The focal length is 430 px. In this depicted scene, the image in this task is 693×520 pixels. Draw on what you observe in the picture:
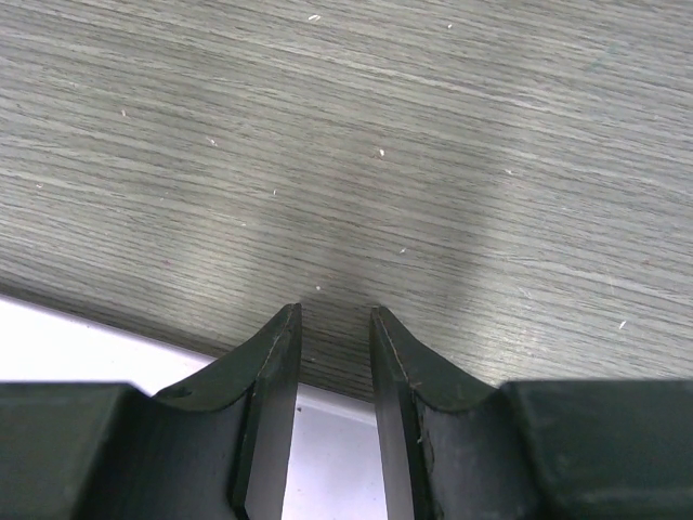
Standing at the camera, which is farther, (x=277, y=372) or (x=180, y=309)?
(x=180, y=309)

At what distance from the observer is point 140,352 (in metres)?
0.154

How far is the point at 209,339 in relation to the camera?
155mm

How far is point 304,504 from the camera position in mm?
154

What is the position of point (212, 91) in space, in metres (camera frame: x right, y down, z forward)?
(-0.046, -0.063, 0.153)

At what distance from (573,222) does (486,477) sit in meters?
0.130

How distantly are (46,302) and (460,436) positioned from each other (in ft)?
0.555

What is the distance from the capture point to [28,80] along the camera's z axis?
0.158 m

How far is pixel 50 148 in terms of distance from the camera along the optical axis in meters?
0.158

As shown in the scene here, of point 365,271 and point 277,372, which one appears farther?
point 365,271

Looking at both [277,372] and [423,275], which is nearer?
[277,372]

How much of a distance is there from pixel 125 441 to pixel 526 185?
0.476 feet

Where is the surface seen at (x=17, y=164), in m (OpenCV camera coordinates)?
(-0.122, -0.038, 0.159)

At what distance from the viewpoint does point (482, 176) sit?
14.8 centimetres

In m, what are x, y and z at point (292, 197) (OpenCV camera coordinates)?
(-0.017, -0.024, 0.152)

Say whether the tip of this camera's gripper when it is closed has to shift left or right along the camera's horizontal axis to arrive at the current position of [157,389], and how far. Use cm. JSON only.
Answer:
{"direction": "left", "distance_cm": 6.5}

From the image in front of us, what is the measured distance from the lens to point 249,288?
154 millimetres

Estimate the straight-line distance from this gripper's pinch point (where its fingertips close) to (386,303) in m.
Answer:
0.019

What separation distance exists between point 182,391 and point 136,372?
0.312 ft

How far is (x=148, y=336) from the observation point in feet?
0.517

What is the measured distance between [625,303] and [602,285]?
0.010 metres

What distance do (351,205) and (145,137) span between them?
0.262ft

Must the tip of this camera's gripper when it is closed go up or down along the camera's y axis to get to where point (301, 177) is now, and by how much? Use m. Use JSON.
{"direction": "up", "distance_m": 0.049}

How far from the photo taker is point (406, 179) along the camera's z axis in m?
0.150

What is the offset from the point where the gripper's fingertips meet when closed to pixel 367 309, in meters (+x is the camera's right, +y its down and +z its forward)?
(0.012, -0.002, 0.002)
